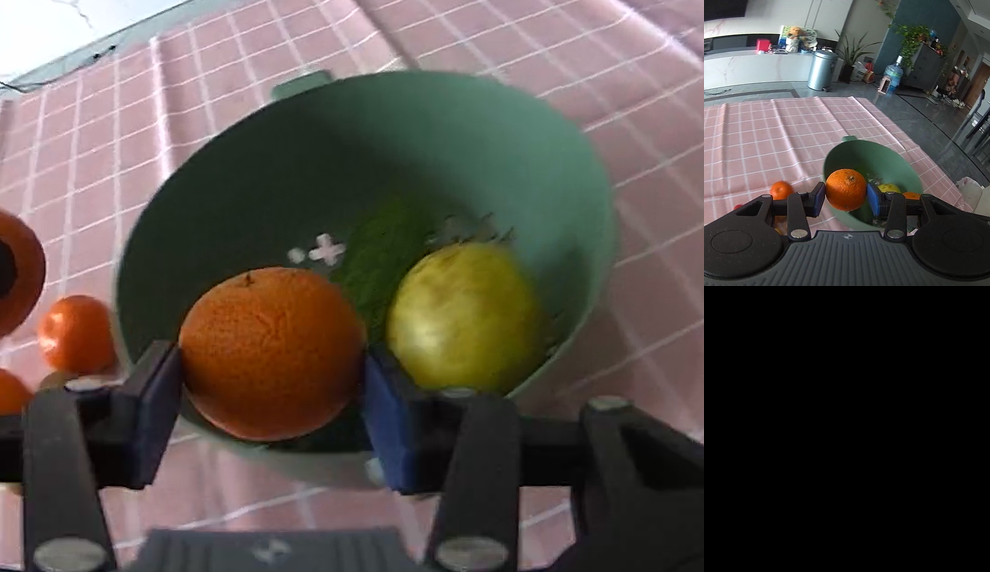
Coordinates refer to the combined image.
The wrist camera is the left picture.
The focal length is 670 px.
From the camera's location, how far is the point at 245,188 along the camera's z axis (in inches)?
12.83

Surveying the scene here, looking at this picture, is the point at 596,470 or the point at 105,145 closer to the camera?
the point at 596,470

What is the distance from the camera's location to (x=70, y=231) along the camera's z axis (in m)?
0.432

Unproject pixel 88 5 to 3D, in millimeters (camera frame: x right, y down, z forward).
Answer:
(-676, -719, 1572)

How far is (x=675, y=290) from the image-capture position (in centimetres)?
29.0

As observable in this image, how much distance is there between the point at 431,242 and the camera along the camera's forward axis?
0.338m

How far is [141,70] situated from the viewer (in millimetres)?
562

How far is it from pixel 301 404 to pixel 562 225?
0.609 ft

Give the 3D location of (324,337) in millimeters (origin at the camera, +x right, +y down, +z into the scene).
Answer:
(-5, 10, 129)

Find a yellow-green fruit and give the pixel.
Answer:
(467, 331)

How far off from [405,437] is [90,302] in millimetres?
276

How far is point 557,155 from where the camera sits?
27.0 cm

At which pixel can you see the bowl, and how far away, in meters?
(201,235), 0.313 meters

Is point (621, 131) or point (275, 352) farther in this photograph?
point (621, 131)

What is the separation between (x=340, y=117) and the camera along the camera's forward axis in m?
0.326

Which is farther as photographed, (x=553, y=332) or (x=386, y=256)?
(x=386, y=256)

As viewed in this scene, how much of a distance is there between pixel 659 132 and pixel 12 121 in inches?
21.29

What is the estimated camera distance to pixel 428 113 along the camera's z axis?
0.315 metres

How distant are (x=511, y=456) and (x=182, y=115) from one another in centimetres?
46.0
